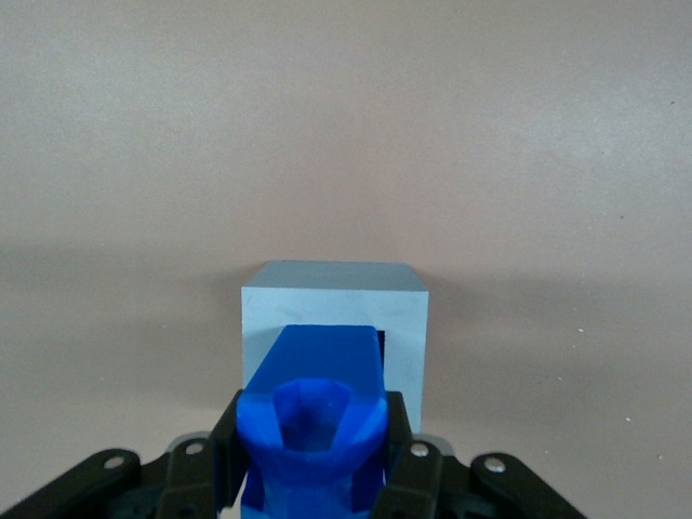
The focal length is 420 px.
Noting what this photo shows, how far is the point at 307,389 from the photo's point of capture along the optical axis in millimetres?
139

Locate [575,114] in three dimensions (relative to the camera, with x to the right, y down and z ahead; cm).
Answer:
(14.4, -9.4, 26.6)

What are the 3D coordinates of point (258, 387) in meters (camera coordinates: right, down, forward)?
(-0.029, 0.040, 0.131)

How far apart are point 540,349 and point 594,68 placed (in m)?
0.19

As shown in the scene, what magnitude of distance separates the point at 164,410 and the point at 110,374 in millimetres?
45

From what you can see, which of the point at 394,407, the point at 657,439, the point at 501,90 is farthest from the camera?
the point at 657,439

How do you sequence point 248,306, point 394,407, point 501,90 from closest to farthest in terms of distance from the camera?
point 394,407, point 248,306, point 501,90

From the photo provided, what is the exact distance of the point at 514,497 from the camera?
0.286ft

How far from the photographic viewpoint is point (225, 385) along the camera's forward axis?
291 mm

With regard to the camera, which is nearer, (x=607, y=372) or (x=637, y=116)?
(x=637, y=116)

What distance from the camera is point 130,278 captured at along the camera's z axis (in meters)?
0.28

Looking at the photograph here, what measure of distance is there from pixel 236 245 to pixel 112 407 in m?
0.15

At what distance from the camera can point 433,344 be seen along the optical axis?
28.9 centimetres

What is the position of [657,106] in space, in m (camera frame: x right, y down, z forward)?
(0.198, -0.099, 0.266)

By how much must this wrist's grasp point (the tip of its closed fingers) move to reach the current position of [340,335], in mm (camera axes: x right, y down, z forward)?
(5, -19, 33)

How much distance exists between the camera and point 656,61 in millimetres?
261

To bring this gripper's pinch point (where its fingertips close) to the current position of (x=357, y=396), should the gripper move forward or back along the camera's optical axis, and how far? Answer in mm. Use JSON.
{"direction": "back", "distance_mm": 25}

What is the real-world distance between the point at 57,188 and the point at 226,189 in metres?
0.11

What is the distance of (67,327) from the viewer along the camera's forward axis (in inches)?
11.08

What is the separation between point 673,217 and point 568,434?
168 mm

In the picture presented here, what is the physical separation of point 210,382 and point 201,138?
0.17 metres

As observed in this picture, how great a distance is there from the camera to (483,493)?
95 millimetres

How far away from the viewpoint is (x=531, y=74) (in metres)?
0.26

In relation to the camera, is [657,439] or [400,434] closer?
[400,434]

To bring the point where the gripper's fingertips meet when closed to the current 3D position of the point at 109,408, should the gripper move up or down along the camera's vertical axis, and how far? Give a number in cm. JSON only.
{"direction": "down", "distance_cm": 5.1}

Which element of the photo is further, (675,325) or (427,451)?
(675,325)

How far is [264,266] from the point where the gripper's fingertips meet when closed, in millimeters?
121
